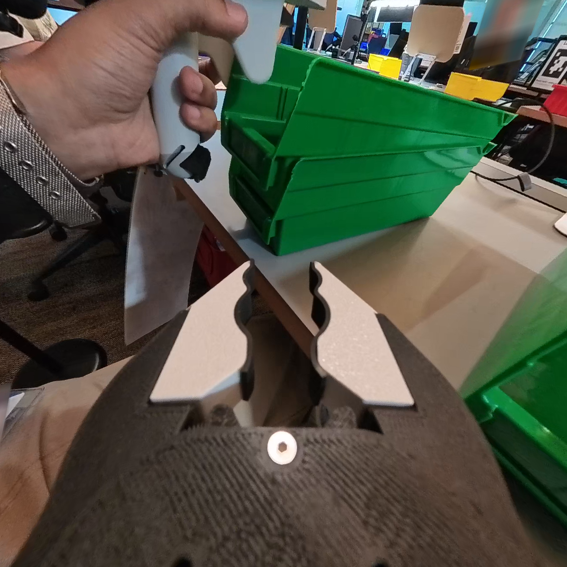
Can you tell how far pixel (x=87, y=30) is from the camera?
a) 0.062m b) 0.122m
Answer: b
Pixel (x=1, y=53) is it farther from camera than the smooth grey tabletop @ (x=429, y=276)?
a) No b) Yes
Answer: b
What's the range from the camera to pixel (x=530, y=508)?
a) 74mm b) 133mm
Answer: b
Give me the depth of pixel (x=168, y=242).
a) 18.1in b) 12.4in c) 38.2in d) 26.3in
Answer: d
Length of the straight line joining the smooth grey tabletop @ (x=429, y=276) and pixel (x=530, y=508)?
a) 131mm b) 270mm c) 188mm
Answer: c
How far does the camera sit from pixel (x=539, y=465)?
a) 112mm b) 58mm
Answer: a
